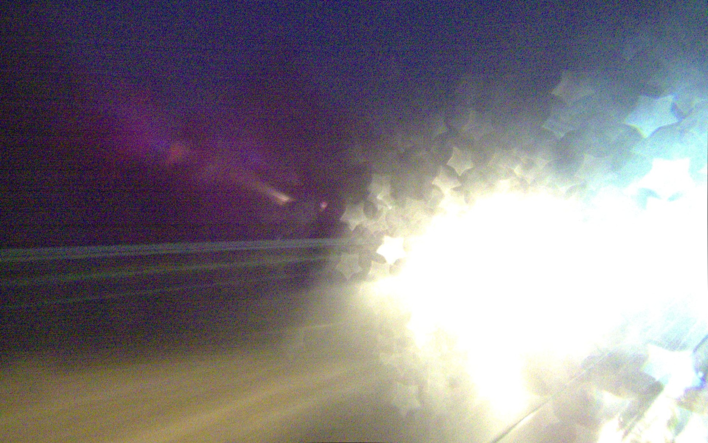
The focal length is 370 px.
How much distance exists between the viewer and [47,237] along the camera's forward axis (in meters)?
12.8

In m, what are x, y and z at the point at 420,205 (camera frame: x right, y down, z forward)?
(5.70, -0.92, 29.38)

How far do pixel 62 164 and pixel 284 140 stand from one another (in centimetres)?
1003

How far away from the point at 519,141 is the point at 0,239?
146ft

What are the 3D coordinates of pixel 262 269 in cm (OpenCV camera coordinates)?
(-256, 149, 1080)

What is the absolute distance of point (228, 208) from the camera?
770 inches

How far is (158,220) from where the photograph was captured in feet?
52.2

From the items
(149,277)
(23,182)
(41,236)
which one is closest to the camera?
(149,277)

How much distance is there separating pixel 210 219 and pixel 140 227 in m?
5.27

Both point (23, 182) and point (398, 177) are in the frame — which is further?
point (398, 177)

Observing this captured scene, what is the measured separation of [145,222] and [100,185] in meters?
2.54

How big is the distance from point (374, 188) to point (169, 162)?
12443 mm

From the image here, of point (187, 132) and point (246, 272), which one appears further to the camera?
point (187, 132)

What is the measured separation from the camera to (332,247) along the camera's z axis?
16.5 metres

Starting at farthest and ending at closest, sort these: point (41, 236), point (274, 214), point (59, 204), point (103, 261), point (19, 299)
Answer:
point (274, 214) > point (59, 204) > point (41, 236) > point (103, 261) > point (19, 299)

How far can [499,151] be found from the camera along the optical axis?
41299 millimetres

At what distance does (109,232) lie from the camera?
13695mm

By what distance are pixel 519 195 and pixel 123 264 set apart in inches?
1391

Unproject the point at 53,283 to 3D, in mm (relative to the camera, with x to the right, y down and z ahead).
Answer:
(-7216, 1558, 8928)

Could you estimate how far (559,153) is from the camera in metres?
47.9

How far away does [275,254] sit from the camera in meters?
13.8

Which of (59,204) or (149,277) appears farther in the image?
(59,204)

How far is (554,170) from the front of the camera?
48.2 metres
